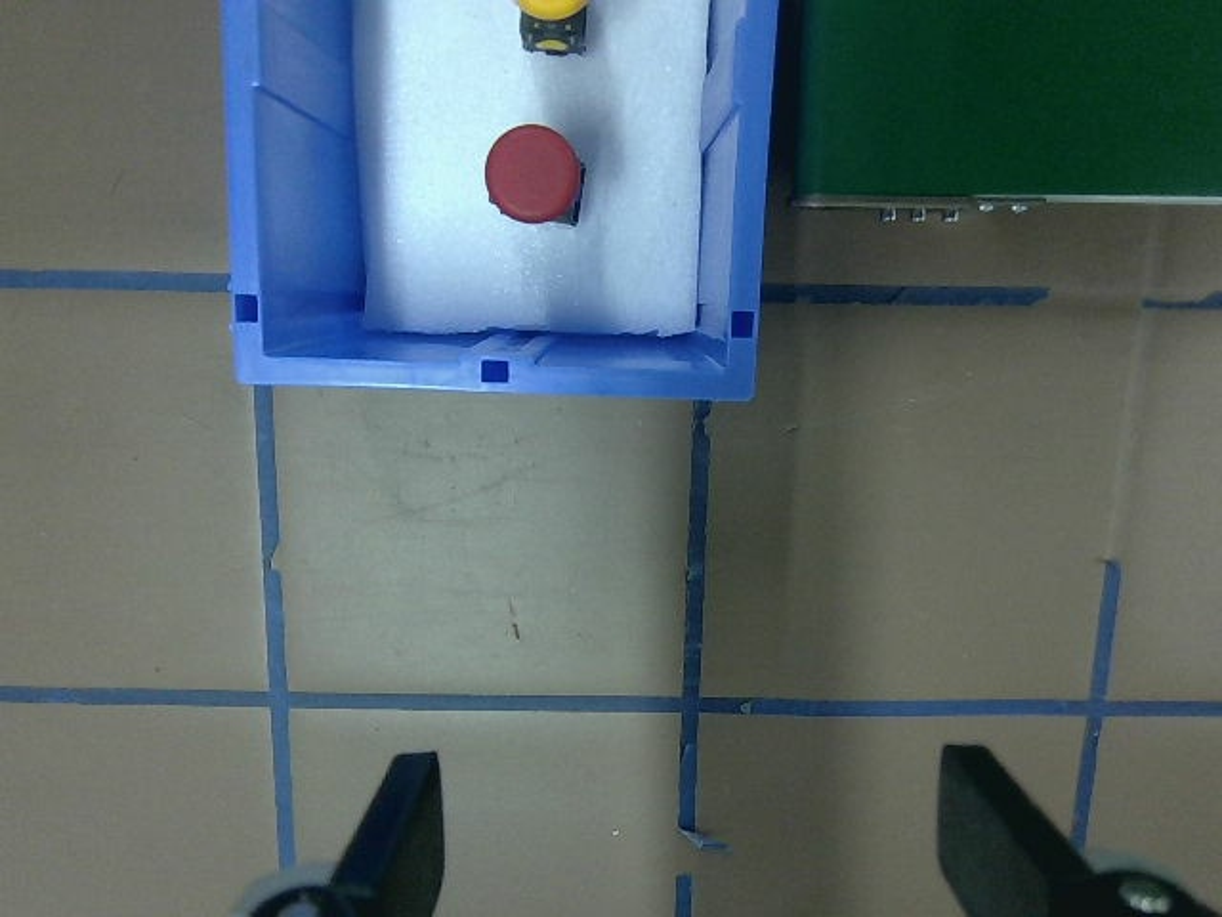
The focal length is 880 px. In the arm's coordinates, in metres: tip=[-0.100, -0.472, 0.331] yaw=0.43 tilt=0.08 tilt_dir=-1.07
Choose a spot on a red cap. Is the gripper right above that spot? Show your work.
Red cap: at (531, 170)
Spot straight below the gripper: (635, 456)
Gap right in the image ≈ -0.043 m
Gap up in the image ≈ 0.136 m
Image right, in the arm's axes = (cos(yaw), sin(yaw)) = (cos(0.43), sin(0.43)) = (0.909, 0.417)
Image up, in the arm's axes = (-sin(yaw), cos(yaw)) = (-0.417, 0.909)
Move = gap right × image right + gap up × image up = -0.043 × (0.909, 0.417) + 0.136 × (-0.417, 0.909) = (-0.096, 0.106) m
Goal = tip + move = (-0.100, -0.472) + (-0.096, 0.106) = (-0.196, -0.366) m
Distance to move = √((-0.096)² + 0.106²) = 0.143 m
Lined up (within 0.02 m)? 0.143 ≥ 0.02, so no
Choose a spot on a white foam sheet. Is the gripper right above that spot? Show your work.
White foam sheet: at (447, 77)
Spot straight below the gripper: (635, 456)
Gap right in the image ≈ -0.088 m
Gap up in the image ≈ 0.189 m
Image right, in the arm's axes = (cos(yaw), sin(yaw)) = (cos(0.43), sin(0.43)) = (0.909, 0.417)
Image up, in the arm's axes = (-sin(yaw), cos(yaw)) = (-0.417, 0.909)
Move = gap right × image right + gap up × image up = -0.088 × (0.909, 0.417) + 0.189 × (-0.417, 0.909) = (-0.159, 0.135) m
Goal = tip + move = (-0.100, -0.472) + (-0.159, 0.135) = (-0.259, -0.337) m
Distance to move = √((-0.159)² + 0.135²) = 0.209 m
Lined up (within 0.02 m)? 0.209 ≥ 0.02, so no
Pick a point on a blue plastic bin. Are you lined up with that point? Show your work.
Blue plastic bin: at (294, 205)
Spot straight below the gripper: (635, 456)
Gap right in the image ≈ -0.140 m
Gap up in the image ≈ 0.124 m
Image right, in the arm's axes = (cos(yaw), sin(yaw)) = (cos(0.43), sin(0.43)) = (0.909, 0.417)
Image up, in the arm's axes = (-sin(yaw), cos(yaw)) = (-0.417, 0.909)
Move = gap right × image right + gap up × image up = -0.140 × (0.909, 0.417) + 0.124 × (-0.417, 0.909) = (-0.179, 0.054) m
Goal = tip + move = (-0.100, -0.472) + (-0.179, 0.054) = (-0.279, -0.418) m
Distance to move = √((-0.179)² + 0.054²) = 0.187 m
Lined up (within 0.02 m)? 0.187 ≥ 0.02, so no
